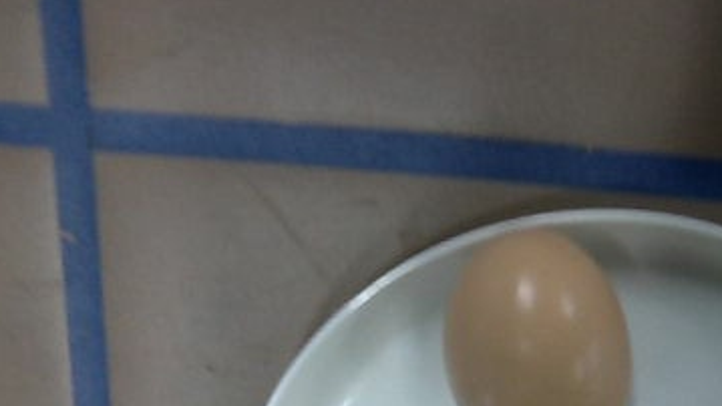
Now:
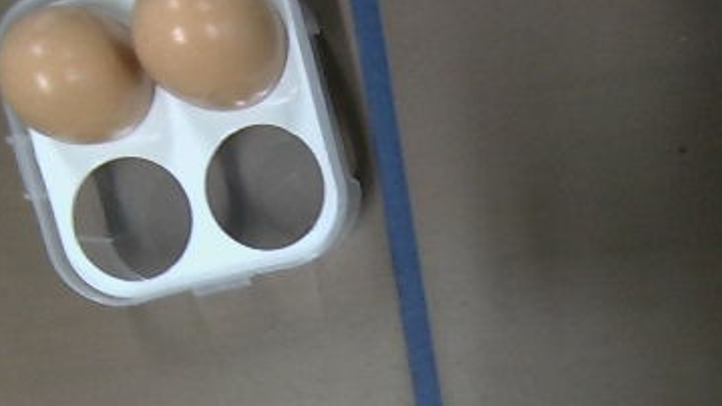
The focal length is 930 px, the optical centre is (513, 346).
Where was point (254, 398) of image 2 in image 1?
out of view
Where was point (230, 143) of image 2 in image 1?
out of view
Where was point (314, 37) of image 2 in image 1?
out of view
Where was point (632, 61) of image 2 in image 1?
out of view
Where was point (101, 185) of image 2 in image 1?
out of view
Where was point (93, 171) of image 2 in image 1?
out of view
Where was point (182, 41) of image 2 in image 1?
out of view
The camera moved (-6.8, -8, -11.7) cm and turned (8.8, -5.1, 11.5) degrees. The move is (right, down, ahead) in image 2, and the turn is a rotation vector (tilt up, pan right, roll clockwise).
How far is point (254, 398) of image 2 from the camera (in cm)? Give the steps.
Same point in image 1: out of view, so can't triangulate
Estimated depth: about 34.4 cm
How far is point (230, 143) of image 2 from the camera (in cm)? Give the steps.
Same point in image 1: out of view, so can't triangulate
Estimated depth: about 31.1 cm
